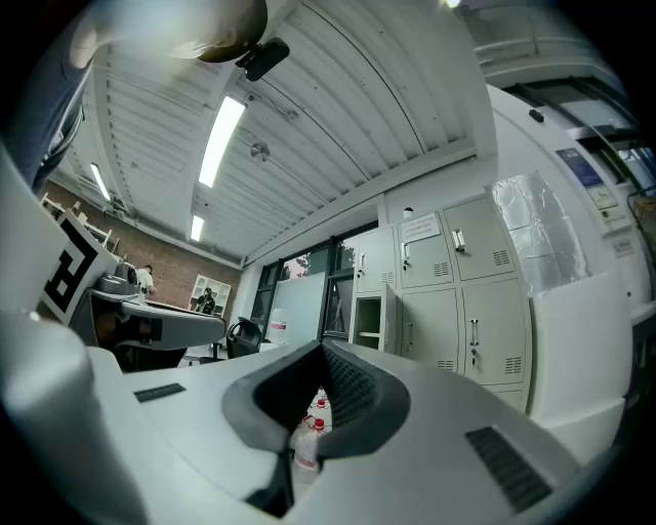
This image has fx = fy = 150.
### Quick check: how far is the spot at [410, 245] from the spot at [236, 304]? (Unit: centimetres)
468.0 centimetres

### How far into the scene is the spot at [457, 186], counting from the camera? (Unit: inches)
42.8 inches

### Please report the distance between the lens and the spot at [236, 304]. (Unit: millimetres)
4092 millimetres

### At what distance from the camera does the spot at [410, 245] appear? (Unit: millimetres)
822 millimetres

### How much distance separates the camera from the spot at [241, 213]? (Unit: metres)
2.650 metres

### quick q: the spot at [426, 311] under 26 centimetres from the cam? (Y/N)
N

